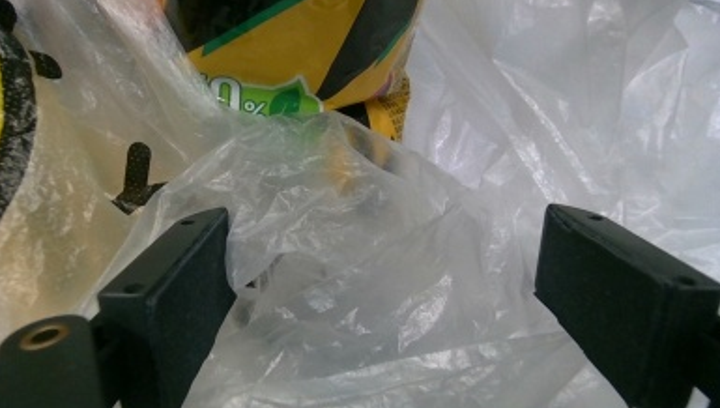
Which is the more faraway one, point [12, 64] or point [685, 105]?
Point [685, 105]
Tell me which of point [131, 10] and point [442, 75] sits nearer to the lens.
Point [131, 10]
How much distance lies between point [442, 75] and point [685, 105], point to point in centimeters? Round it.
11 cm
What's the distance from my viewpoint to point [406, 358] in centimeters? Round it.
10 cm
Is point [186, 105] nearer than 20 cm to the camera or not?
Yes
